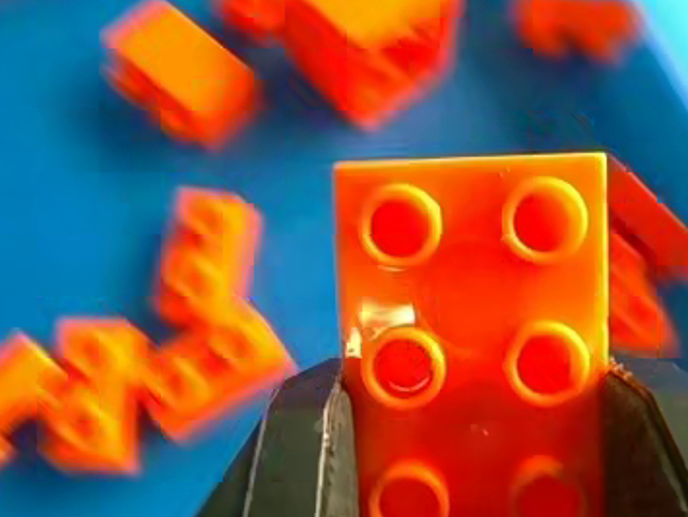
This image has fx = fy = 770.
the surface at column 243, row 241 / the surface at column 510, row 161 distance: 3.6 inches
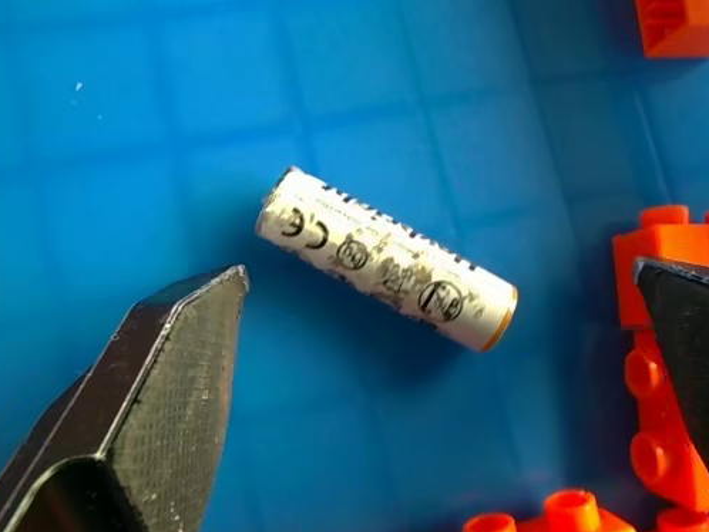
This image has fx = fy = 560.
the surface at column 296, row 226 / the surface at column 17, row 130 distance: 2.3 inches
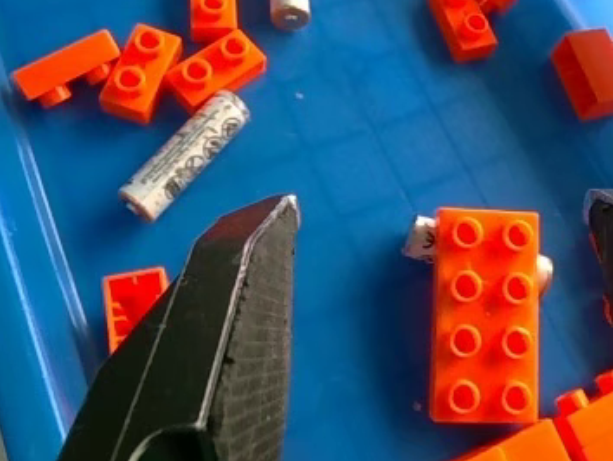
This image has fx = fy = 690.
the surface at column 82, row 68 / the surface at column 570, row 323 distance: 6.5 inches
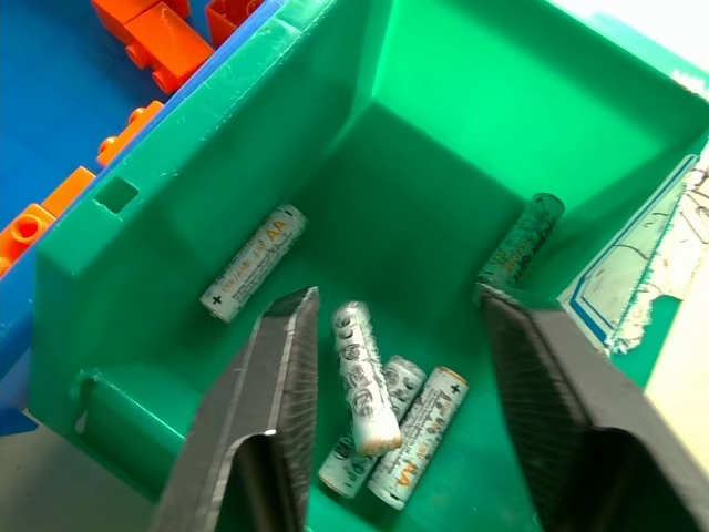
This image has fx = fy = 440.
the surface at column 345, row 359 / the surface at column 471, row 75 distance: 4.8 inches
